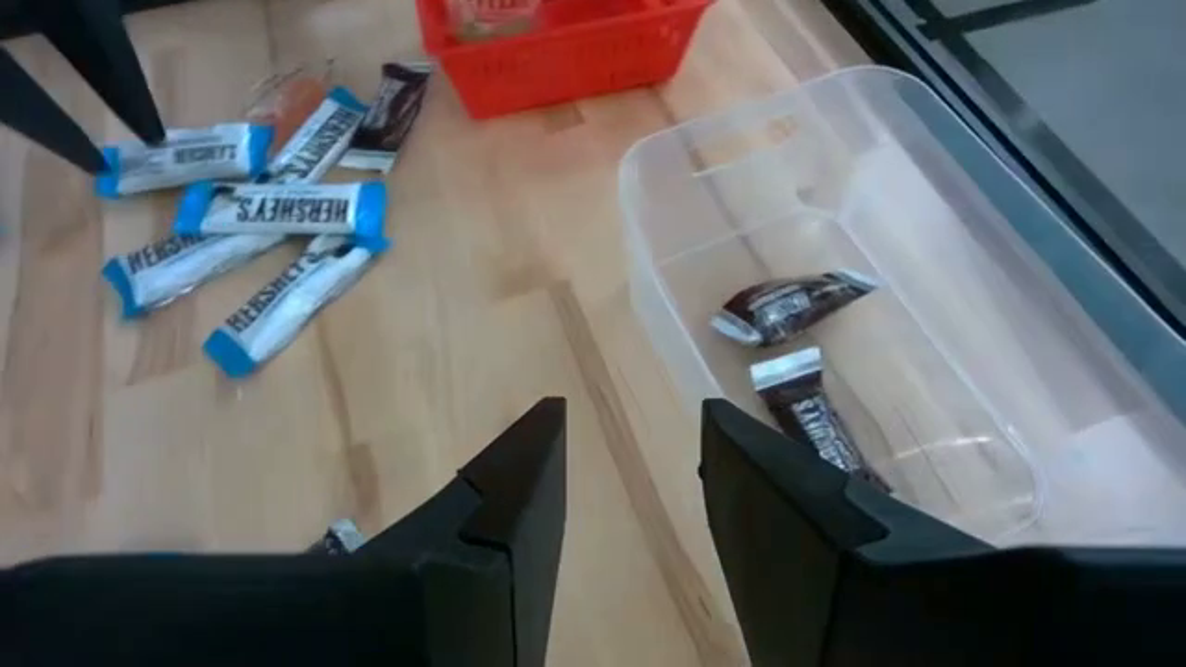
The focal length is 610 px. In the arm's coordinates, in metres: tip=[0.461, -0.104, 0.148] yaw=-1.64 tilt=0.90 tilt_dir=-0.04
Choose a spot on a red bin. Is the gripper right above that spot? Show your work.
Red bin: pixel (555, 45)
Where the gripper would land: (632, 571)
Gap right in the picture ≈ -0.033 m
Gap up in the picture ≈ 0.243 m
Picture right, in the arm's axes = (cos(yaw), sin(yaw)) = (cos(-1.64), sin(-1.64)) = (-0.069, -0.998)
Picture up, in the arm's axes = (-sin(yaw), cos(yaw)) = (0.998, -0.069)
Move = gap right × picture right + gap up × picture up = -0.033 × (-0.069, -0.998) + 0.243 × (0.998, -0.069) = (0.245, 0.016) m
New position = tip + move = (0.461, -0.104) + (0.245, 0.016) = (0.706, -0.088) m
Length of the move = √(0.245² + 0.016²) = 0.246 m
Lined up (within 0.02 m)? 0.246 ≥ 0.02, so no
